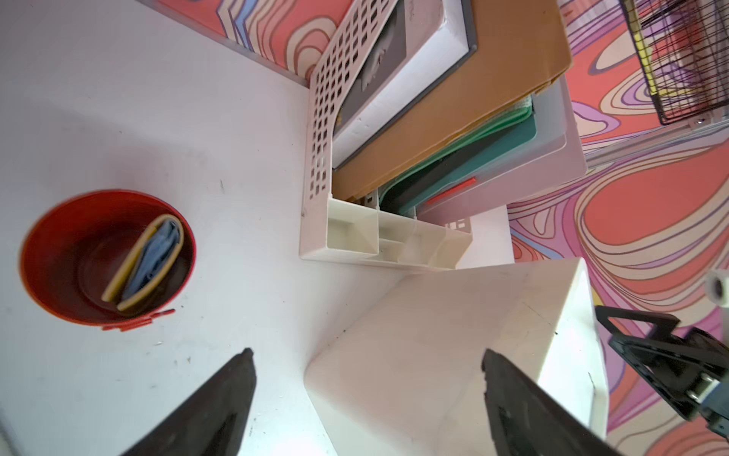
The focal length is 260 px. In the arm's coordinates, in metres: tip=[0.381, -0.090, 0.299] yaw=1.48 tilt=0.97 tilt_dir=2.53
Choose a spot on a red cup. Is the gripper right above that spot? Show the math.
Red cup: pixel (79, 241)
Spot straight below the gripper: (230, 332)
Offset right in the image ≈ -0.140 m
Offset up in the image ≈ 0.077 m
Image right, in the arm's axes = (cos(yaw), sin(yaw)) = (cos(1.48), sin(1.48)) = (0.091, 0.996)
Image up, in the arm's axes = (-sin(yaw), cos(yaw)) = (-0.996, 0.091)
Move = offset right × image right + offset up × image up = -0.140 × (0.091, 0.996) + 0.077 × (-0.996, 0.091) = (-0.089, -0.132) m
New position = tip + move = (0.381, -0.090) + (-0.089, -0.132) = (0.292, -0.222) m
Distance to move = √((-0.089)² + (-0.132)²) = 0.159 m
Lined up (within 0.02 m)? 0.159 ≥ 0.02, so no
